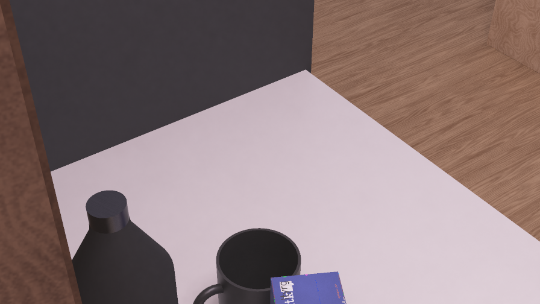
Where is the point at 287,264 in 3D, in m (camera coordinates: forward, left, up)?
(0.822, -0.019, -0.123)

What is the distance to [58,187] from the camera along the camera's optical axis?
1029mm

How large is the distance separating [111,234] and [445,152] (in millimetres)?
1943

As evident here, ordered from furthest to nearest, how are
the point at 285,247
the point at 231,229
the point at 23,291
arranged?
the point at 231,229, the point at 285,247, the point at 23,291

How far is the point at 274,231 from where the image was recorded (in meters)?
0.81

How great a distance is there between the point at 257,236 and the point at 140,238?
255 mm

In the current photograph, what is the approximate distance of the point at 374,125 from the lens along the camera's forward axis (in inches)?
44.88

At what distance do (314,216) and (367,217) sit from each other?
0.07 metres

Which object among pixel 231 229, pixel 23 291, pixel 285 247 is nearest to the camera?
pixel 23 291

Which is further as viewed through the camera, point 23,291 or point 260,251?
point 260,251

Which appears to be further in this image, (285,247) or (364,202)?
(364,202)

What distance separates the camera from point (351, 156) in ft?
3.55

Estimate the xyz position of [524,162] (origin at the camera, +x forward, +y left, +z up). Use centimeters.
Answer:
(233.7, -79.3, -3.3)

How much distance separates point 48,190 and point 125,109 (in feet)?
2.78

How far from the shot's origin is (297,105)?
117.9 cm

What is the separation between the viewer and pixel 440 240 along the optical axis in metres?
0.95

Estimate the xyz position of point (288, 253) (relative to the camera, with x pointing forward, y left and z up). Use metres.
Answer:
(0.810, -0.020, -0.110)

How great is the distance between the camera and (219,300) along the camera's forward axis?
2.613 ft

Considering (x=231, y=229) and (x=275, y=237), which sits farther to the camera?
(x=231, y=229)

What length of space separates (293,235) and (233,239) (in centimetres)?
17.2

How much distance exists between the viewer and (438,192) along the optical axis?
1024 mm

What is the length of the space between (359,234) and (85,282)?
1.537 feet

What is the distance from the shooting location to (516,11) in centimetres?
269.8
